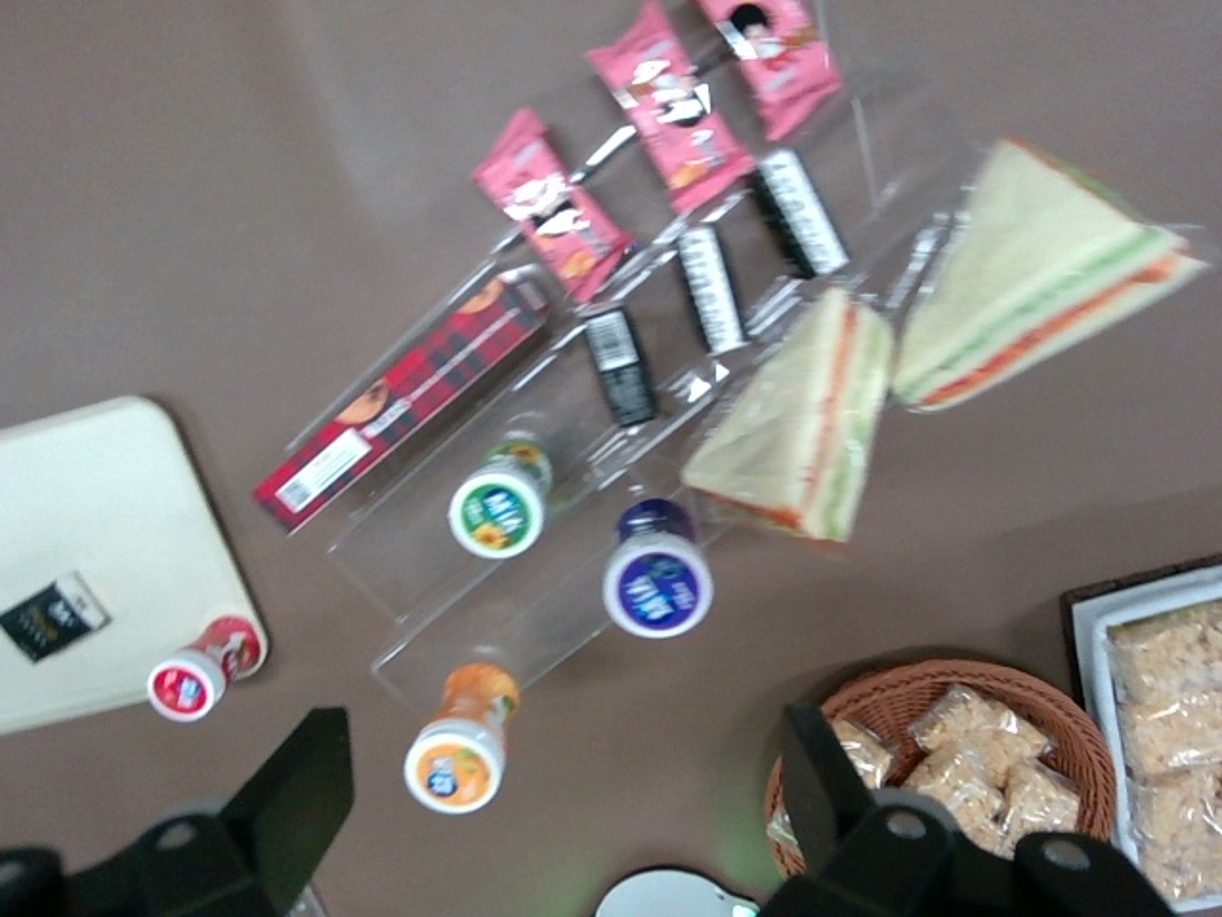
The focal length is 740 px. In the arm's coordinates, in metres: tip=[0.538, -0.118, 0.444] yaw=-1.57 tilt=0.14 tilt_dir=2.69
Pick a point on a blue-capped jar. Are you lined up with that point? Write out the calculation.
Blue-capped jar: pixel (659, 581)
Going straight down, the gripper lands at: (636, 417)
Error right in the picture ~ 0.015 m
Error up in the picture ~ -0.071 m
Picture right, in the arm's axes = (cos(yaw), sin(yaw)) = (cos(-1.57), sin(-1.57)) = (0.001, -1.000)
Picture up, in the arm's axes = (-sin(yaw), cos(yaw)) = (1.000, 0.001)
Move = error right * picture right + error up * picture up = 0.015 * (0.001, -1.000) + (-0.071) * (1.000, 0.001) = (-0.071, -0.015) m
Goal = tip + move = (0.538, -0.118) + (-0.071, -0.015) = (0.467, -0.133) m
Length of the move = sqrt((-0.071)**2 + (-0.015)**2) = 0.073 m
Lined up (within 0.02 m)? 0.073 >= 0.02, so no
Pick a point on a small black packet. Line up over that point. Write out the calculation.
Small black packet: pixel (621, 367)
Going straight down, the gripper lands at: (636, 417)
Error right in the picture ~ -0.008 m
Error up in the picture ~ 0.031 m
Picture right, in the arm's axes = (cos(yaw), sin(yaw)) = (cos(-1.57), sin(-1.57)) = (0.001, -1.000)
Picture up, in the arm's axes = (-sin(yaw), cos(yaw)) = (1.000, 0.001)
Move = error right * picture right + error up * picture up = -0.008 * (0.001, -1.000) + 0.031 * (1.000, 0.001) = (0.031, 0.008) m
Goal = tip + move = (0.538, -0.118) + (0.031, 0.008) = (0.569, -0.110) m
Length of the move = sqrt(0.031**2 + 0.008**2) = 0.032 m
Lined up before the move (within 0.02 m)? 0.032 >= 0.02, so no
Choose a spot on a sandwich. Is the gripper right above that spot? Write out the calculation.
Sandwich: pixel (787, 457)
Going straight down, the gripper lands at: (636, 417)
Error right in the picture ~ 0.078 m
Error up in the picture ~ -0.001 m
Picture right, in the arm's axes = (cos(yaw), sin(yaw)) = (cos(-1.57), sin(-1.57)) = (0.001, -1.000)
Picture up, in the arm's axes = (-sin(yaw), cos(yaw)) = (1.000, 0.001)
Move = error right * picture right + error up * picture up = 0.078 * (0.001, -1.000) + (-0.001) * (1.000, 0.001) = (-0.001, -0.078) m
Goal = tip + move = (0.538, -0.118) + (-0.001, -0.078) = (0.537, -0.196) m
Length of the move = sqrt((-0.001)**2 + (-0.078)**2) = 0.078 m
Lined up (within 0.02 m)? 0.078 >= 0.02, so no
